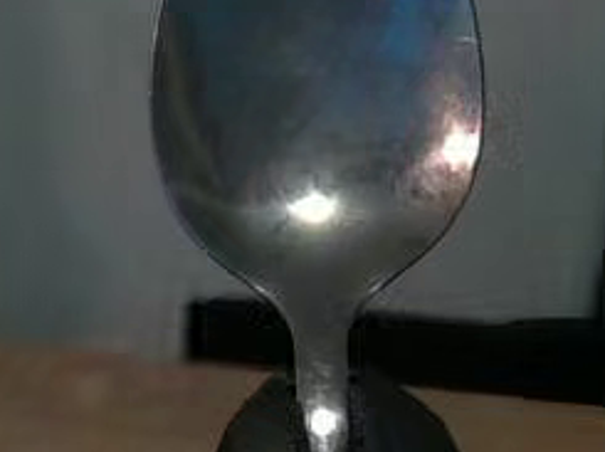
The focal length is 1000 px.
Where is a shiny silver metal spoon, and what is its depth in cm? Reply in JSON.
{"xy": [319, 114], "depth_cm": 11.5}
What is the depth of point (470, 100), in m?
0.117
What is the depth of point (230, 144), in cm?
11.6
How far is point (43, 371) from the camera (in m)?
0.486
